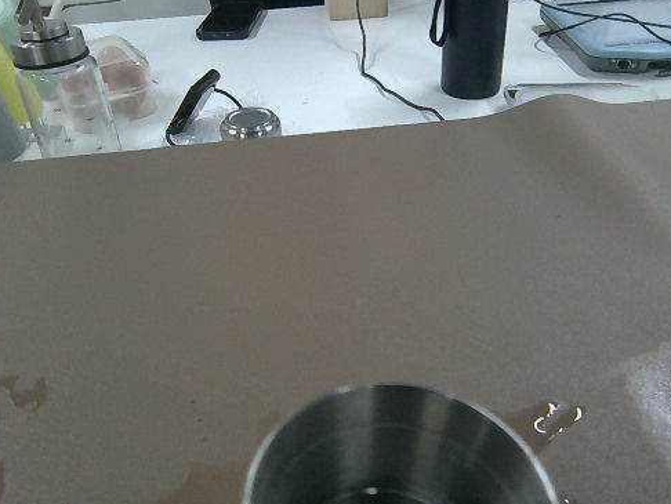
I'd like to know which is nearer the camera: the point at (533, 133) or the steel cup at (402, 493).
Going with the steel cup at (402, 493).

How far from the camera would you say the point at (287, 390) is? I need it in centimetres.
About 26.8 cm.

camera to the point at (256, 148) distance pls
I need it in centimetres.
Roughly 44.2 cm from the viewpoint.

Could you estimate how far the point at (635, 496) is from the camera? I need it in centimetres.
The camera is 21.9 cm from the point at (635, 496).

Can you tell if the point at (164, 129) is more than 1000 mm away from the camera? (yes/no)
no

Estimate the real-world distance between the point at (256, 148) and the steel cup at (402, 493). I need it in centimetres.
approx 28.5 cm

